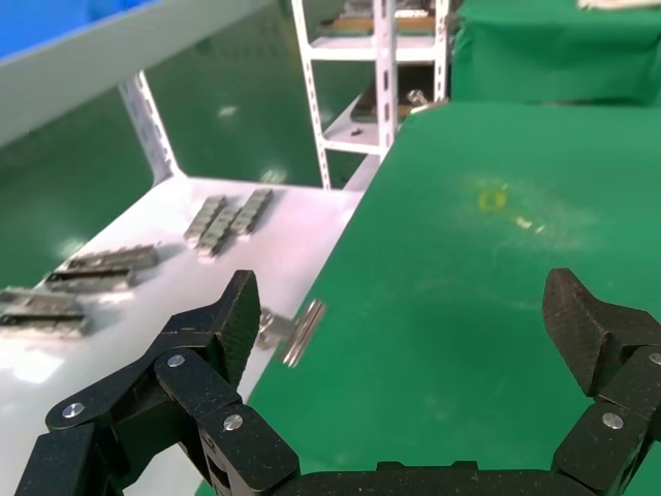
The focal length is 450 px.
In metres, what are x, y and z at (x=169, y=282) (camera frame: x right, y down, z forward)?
(-0.224, 0.049, 0.652)

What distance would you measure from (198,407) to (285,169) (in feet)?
7.129

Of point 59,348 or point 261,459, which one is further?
point 59,348

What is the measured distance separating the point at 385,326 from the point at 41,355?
0.460 m

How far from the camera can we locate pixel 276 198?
77.2cm

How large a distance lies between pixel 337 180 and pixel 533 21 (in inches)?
42.03

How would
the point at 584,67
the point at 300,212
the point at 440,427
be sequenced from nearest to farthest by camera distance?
the point at 440,427 < the point at 300,212 < the point at 584,67

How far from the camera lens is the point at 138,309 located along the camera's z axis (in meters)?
0.621

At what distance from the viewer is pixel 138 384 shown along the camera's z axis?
0.105 m

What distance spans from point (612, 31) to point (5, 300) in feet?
4.374

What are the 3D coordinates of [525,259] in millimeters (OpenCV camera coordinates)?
(195, 12, 434)

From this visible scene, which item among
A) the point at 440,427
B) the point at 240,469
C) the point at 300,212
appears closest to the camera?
the point at 240,469

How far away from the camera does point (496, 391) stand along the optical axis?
326 millimetres

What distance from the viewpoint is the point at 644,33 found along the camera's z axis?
3.320 ft

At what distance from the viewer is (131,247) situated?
0.697 meters

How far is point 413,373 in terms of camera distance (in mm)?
349

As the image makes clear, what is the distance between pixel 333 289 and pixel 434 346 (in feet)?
0.381

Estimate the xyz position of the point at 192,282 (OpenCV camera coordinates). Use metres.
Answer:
(-0.191, 0.049, 0.644)

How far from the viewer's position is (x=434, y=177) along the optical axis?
1.868ft

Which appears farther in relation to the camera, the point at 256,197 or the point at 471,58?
the point at 471,58

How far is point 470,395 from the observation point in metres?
0.327

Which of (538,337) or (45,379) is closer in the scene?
(538,337)

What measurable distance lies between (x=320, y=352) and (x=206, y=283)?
12.16 inches
